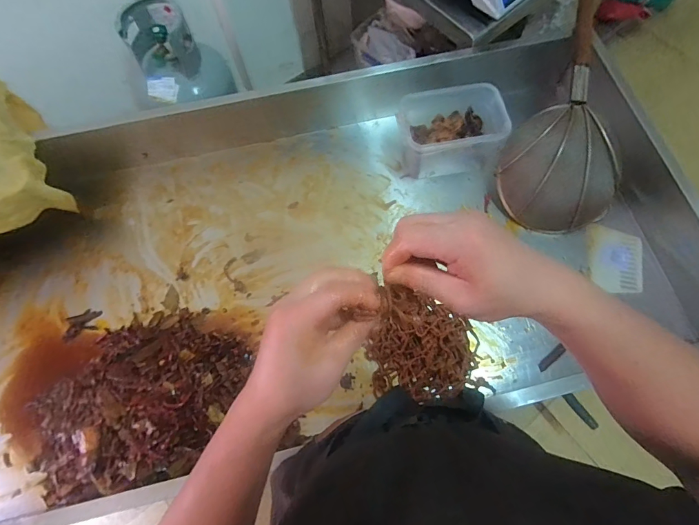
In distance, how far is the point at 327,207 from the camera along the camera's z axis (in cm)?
92.9

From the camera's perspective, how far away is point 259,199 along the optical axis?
3.058 feet

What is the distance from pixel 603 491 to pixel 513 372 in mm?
550

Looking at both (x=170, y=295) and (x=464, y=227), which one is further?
(x=170, y=295)

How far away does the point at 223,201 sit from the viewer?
3.060 ft

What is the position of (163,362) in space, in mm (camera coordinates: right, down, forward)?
(-349, 189, 748)

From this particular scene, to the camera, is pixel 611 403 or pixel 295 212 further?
pixel 295 212

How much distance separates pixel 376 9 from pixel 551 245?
1.094 meters

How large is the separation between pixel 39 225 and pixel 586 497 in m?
1.131

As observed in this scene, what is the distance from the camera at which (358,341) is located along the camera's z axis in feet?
0.991

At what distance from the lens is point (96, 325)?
85.1cm

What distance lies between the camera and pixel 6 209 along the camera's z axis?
2.469 feet

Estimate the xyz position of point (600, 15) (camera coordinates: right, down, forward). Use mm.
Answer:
(1057, -1037, 1622)

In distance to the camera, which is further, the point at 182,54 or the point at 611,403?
the point at 182,54

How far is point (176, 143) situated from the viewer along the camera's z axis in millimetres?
1018

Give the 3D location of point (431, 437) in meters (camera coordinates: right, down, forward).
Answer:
(0.072, 0.151, 0.332)

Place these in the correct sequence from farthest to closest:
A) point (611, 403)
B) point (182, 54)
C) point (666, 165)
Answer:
1. point (182, 54)
2. point (666, 165)
3. point (611, 403)

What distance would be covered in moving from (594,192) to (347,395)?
0.660 meters

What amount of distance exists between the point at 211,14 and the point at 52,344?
3.512 ft

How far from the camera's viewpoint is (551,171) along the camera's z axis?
81.1 cm

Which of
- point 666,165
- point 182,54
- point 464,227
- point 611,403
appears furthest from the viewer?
point 182,54

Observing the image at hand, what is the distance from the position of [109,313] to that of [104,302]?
0.029m

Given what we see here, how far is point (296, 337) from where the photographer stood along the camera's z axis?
281 mm
